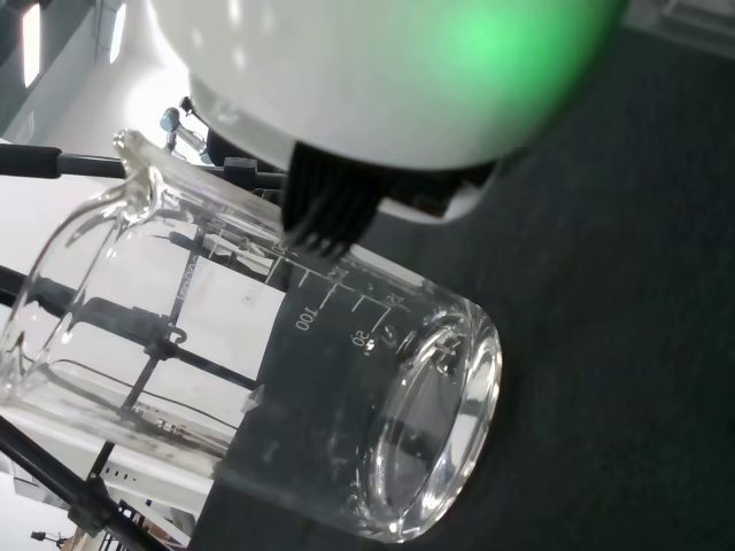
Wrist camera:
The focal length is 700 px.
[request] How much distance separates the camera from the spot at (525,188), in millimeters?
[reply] Somewhere near 199 mm.
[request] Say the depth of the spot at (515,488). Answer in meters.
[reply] Roughly 0.137 m.
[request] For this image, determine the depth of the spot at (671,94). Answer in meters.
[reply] Maybe 0.150 m.
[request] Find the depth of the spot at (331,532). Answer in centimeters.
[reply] 21.9 cm or so.
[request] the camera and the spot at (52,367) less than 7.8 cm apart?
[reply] No.
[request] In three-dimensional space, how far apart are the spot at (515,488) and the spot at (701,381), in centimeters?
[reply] Straight line: 4.6 cm.
